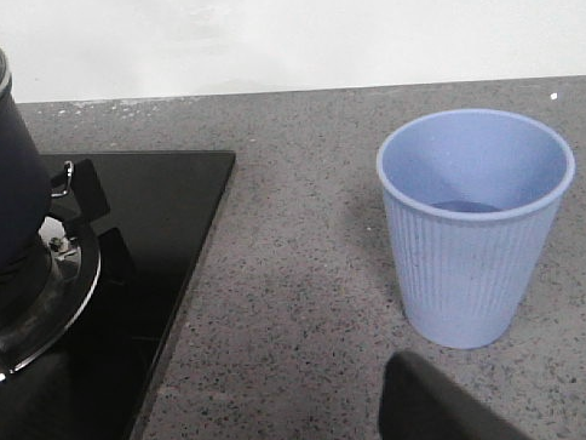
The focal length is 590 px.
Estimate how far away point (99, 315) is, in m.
0.384
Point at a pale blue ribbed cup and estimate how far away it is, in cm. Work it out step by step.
Location: (475, 180)
Edge pixels: (410, 320), (498, 111)
Size in the image = √((498 − 410)² + (320 − 111)²) = 227 px
Actual size ≈ 11.7 cm
Depth = focal length × actual size / size in the image = 590 × 11.7 / 227 = 30.4 cm
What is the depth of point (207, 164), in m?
0.484
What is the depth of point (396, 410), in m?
0.099
